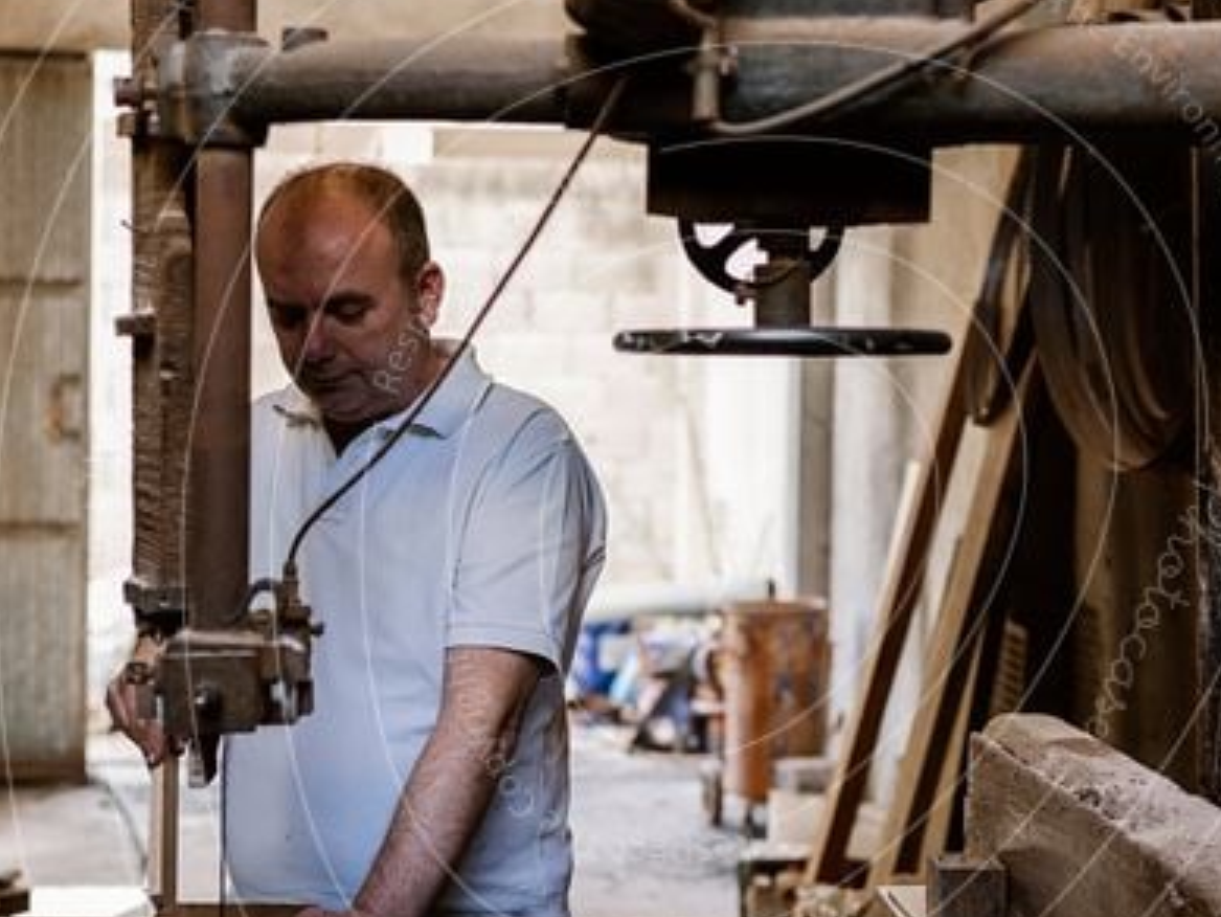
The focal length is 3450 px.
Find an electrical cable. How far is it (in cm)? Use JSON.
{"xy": [472, 325], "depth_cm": 310.0}
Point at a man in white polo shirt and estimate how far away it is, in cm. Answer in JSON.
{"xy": [400, 610], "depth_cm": 376.0}
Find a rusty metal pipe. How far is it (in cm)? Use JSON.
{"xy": [221, 224], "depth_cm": 281.4}
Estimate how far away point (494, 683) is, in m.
3.54
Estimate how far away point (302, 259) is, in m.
3.69
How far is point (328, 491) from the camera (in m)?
3.79
